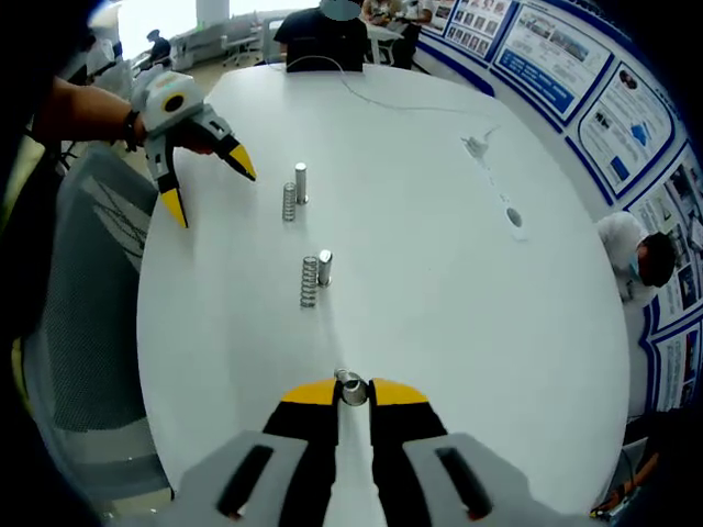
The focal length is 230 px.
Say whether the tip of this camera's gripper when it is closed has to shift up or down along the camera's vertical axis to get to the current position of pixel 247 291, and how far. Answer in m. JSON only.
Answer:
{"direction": "up", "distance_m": 0.040}

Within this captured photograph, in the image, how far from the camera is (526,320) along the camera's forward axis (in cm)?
27.0

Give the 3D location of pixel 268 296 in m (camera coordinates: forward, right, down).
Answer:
(0.227, -0.090, 0.027)

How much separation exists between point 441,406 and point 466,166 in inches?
15.95

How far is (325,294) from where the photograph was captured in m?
0.238

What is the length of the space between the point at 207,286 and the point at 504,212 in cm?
46.9

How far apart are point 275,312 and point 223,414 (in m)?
0.125

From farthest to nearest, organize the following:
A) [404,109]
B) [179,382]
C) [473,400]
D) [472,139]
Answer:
[404,109]
[472,139]
[473,400]
[179,382]

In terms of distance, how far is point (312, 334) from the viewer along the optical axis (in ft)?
0.724

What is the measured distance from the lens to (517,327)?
0.262m

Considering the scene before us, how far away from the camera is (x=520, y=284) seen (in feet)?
0.955

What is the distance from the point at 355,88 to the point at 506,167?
1.357 feet

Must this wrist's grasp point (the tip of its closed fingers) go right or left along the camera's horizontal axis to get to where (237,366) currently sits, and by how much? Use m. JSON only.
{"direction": "left", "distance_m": 0.120}

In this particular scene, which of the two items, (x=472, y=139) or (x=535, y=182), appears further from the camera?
(x=535, y=182)

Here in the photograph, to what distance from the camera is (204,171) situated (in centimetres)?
27.7

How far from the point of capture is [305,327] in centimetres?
22.2

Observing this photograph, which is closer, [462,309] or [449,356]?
[449,356]

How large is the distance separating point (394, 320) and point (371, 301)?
3.2cm

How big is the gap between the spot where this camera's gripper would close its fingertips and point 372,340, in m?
0.104

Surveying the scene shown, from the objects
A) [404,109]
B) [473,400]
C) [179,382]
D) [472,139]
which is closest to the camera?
[179,382]

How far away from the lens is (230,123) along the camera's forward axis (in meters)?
0.331

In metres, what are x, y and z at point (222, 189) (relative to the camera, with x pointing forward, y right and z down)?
(0.269, -0.184, -0.113)

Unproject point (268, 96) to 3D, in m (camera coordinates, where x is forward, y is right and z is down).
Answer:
(0.386, -0.196, -0.395)

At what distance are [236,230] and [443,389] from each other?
0.300m

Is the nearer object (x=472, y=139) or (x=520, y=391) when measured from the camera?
(x=520, y=391)

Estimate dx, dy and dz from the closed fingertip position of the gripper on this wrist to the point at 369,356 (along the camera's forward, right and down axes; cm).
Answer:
(9.6, 1.0, 2.4)

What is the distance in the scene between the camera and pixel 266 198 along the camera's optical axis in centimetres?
27.3
